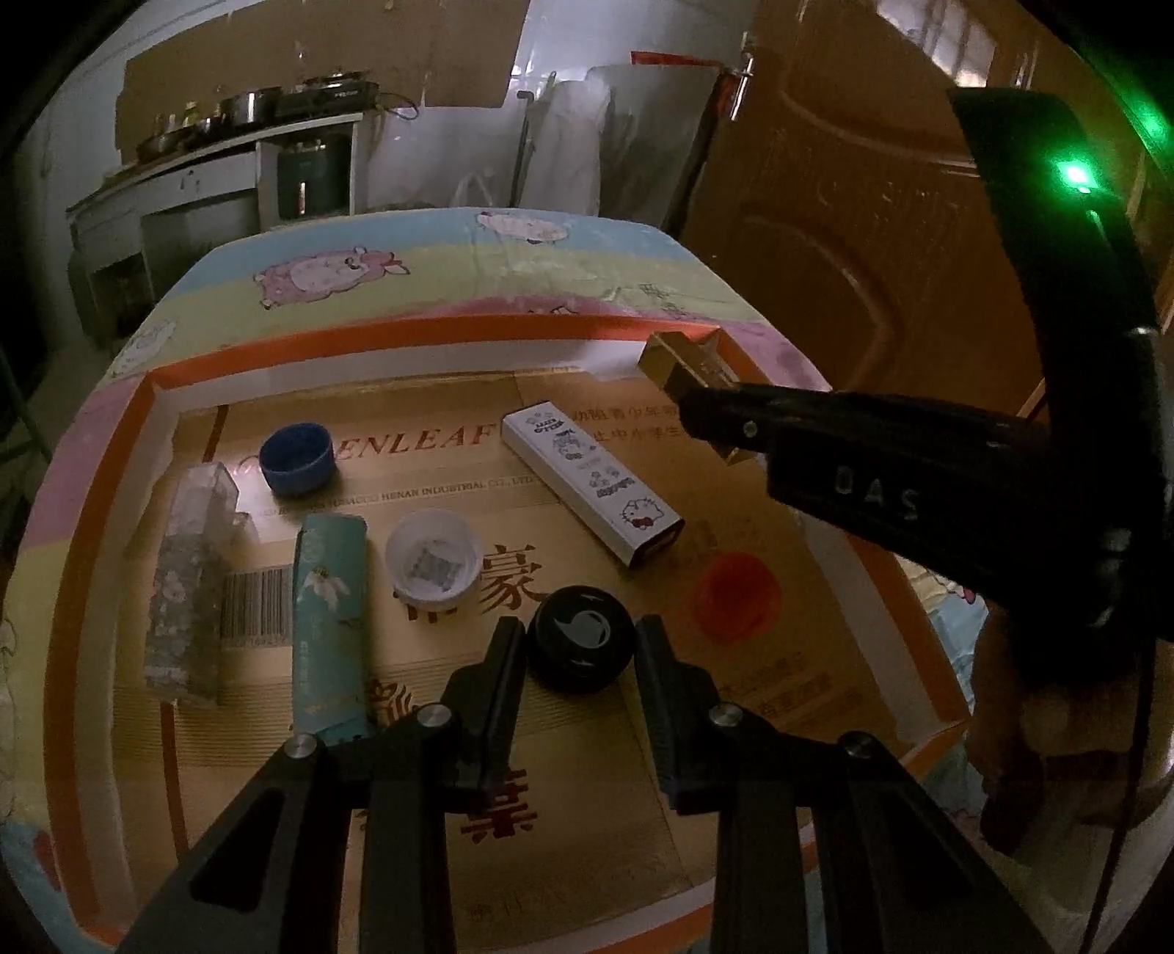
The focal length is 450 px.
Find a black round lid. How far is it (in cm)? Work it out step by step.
Position in the image: (580, 650)
Opposite edges: (582, 585), (582, 695)
Apparent size = 695 - 585 = 110 px
Actual size ≈ 3.0 cm
Distance from the camera = focal length × actual size / apparent size = 450 × 3.0 / 110 = 12.3 cm
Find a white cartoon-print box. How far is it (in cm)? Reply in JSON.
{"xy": [591, 485], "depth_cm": 15.4}
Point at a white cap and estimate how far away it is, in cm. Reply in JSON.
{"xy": [434, 555], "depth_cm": 12.9}
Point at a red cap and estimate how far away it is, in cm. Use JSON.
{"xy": [736, 595], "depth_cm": 14.4}
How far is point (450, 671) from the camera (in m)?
0.120
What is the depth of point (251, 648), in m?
0.107
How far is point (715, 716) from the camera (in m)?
0.078
